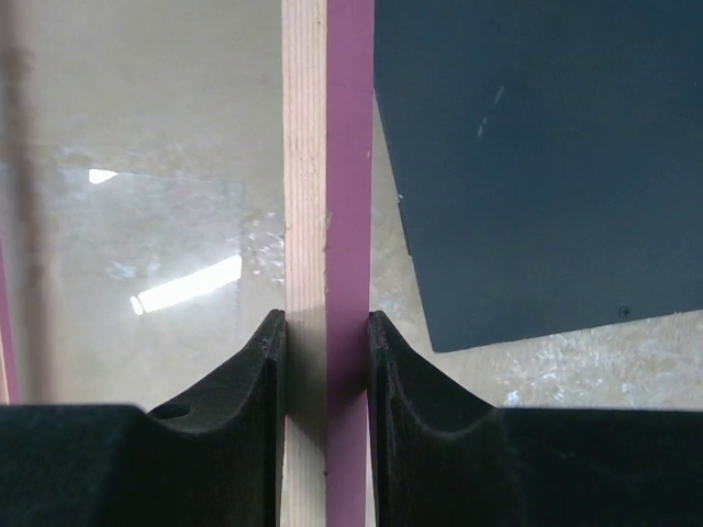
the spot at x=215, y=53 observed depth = 30.4cm
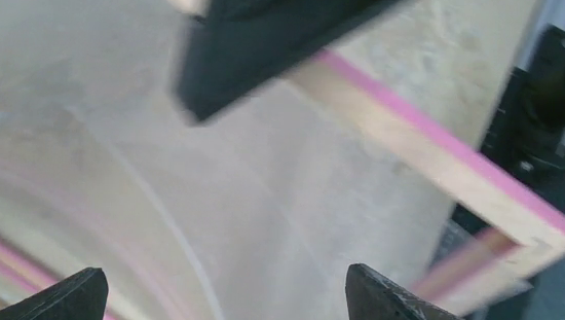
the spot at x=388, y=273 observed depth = 46.6cm
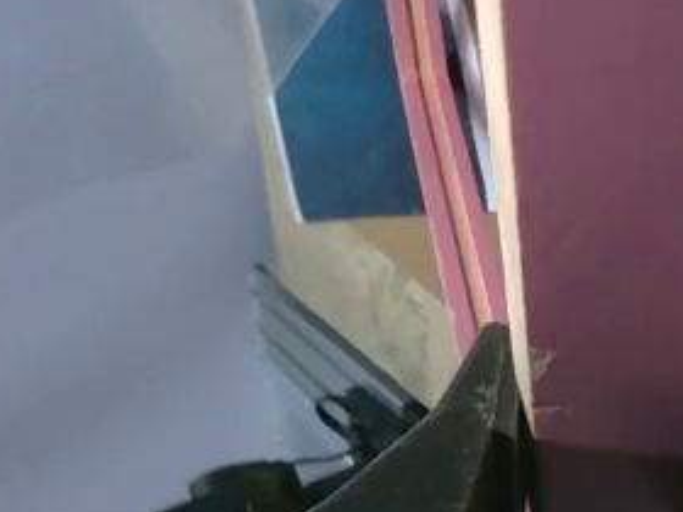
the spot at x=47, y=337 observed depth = 83.0cm
